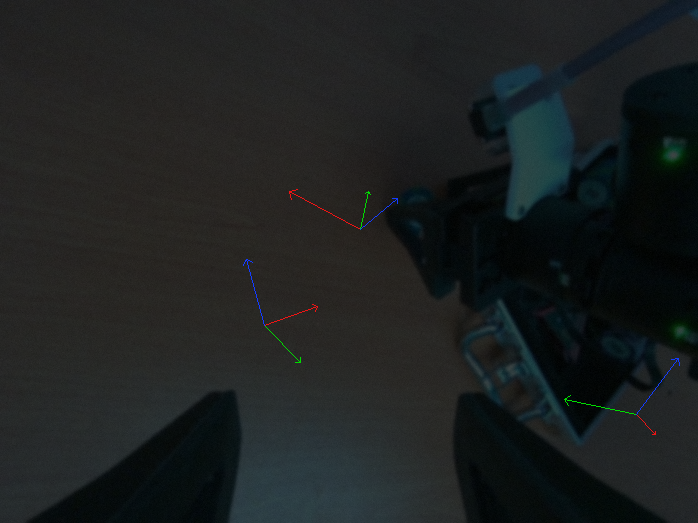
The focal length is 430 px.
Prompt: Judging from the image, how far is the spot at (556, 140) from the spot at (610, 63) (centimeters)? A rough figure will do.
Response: 31

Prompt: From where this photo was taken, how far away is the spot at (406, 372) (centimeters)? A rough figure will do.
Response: 34

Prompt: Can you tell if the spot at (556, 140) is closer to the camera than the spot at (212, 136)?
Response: Yep.

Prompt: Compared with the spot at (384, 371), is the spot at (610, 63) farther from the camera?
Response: Yep.

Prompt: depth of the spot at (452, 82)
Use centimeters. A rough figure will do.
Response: 36

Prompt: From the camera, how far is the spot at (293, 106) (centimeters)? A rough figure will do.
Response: 30

